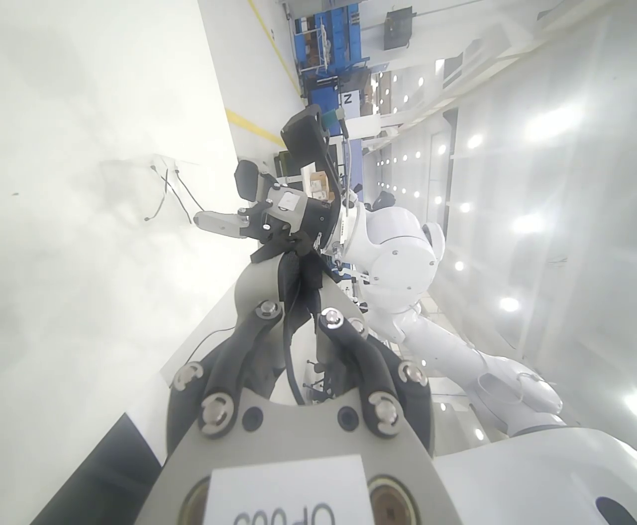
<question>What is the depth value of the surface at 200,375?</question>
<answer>Looks like 0.073 meters.</answer>
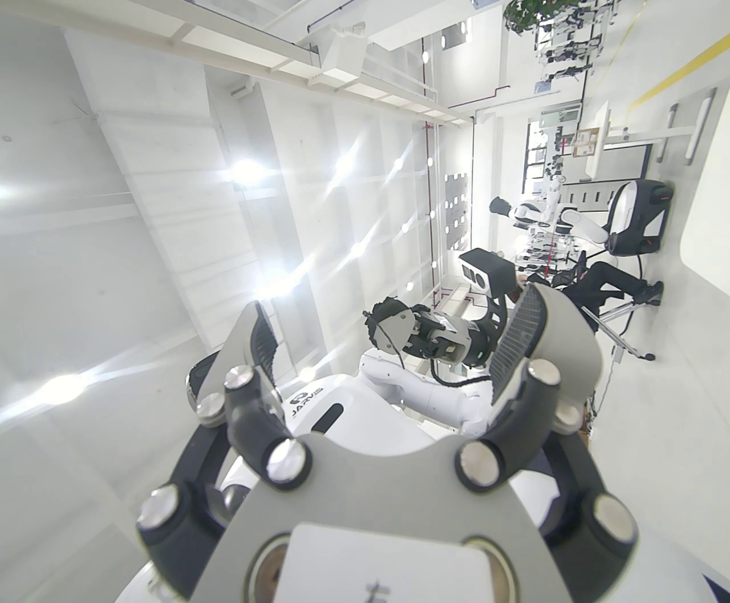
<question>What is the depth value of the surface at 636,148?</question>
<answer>Looks like 2.536 meters.</answer>
